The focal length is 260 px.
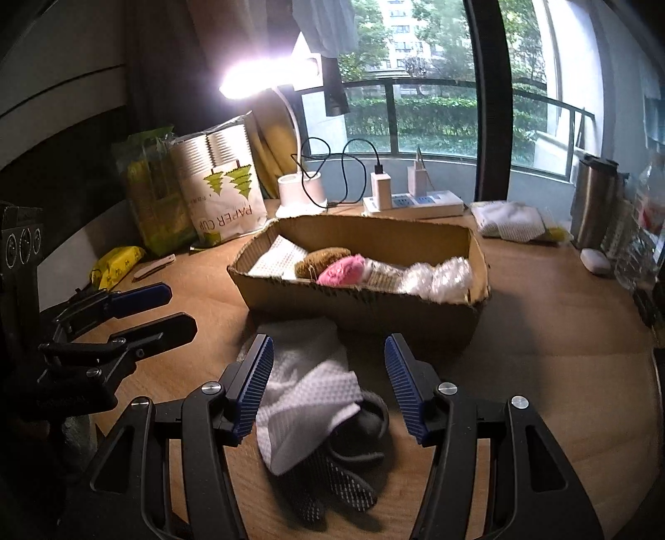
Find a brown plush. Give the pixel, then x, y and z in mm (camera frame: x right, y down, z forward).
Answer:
[321,259], at (-7, -13, 283)

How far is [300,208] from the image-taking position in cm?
50.9

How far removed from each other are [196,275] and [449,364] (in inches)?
15.28

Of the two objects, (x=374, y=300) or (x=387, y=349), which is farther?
(x=374, y=300)

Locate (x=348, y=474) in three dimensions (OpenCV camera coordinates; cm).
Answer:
(1.3, 13.5, 13.0)

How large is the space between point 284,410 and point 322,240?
0.24 m

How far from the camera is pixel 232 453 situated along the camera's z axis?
0.16m

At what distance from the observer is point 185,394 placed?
0.698 ft

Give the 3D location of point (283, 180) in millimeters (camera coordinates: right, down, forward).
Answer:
(-94, -190, 508)

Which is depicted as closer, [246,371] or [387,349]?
[246,371]

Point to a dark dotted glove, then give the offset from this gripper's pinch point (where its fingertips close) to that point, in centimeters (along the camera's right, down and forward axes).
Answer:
(332, 486), offset (0.2, 10.8, -0.2)

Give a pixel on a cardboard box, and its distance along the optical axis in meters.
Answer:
(362, 305), 0.221 meters

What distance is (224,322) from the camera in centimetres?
29.5

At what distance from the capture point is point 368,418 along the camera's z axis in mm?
162

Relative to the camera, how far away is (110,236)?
45.4 cm

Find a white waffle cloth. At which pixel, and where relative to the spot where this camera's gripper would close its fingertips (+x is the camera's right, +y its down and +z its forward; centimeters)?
(308,390), offset (-1.5, 4.7, 3.6)

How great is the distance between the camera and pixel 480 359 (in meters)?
0.20

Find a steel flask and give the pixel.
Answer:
[594, 199]

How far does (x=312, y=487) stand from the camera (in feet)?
0.43

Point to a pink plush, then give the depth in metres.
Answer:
[342, 270], 0.253 metres

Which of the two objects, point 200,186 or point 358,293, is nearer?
point 358,293

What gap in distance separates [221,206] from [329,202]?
0.23m

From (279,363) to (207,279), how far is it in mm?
224
